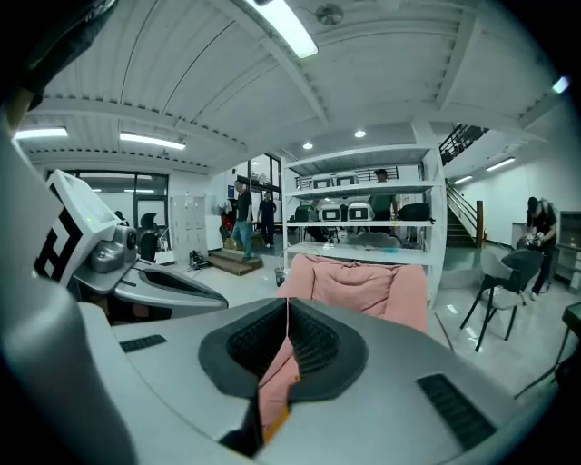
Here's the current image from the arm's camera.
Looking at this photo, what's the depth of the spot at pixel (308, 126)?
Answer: ~2163 mm
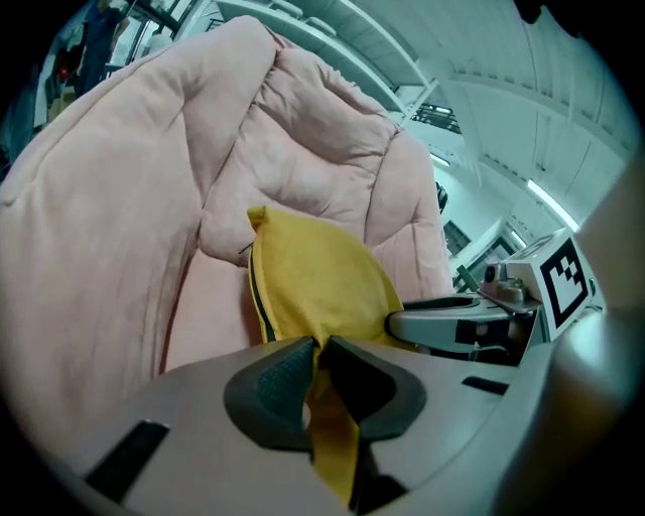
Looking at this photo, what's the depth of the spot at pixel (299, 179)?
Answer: ~296 mm
